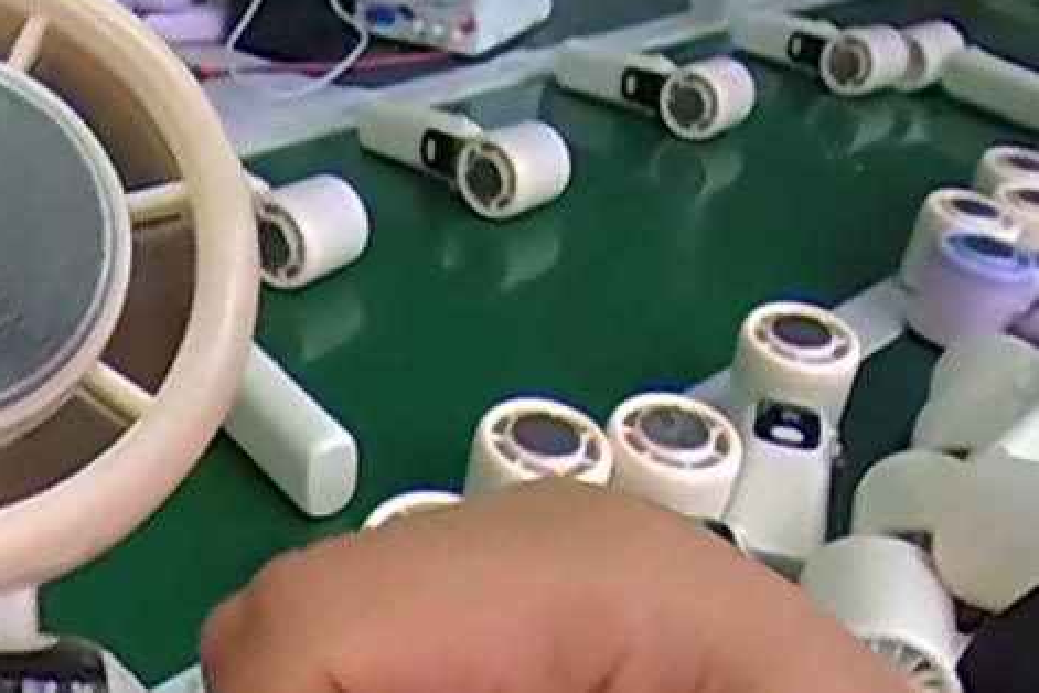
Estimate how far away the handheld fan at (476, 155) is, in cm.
92.9
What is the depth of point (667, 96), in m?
1.091
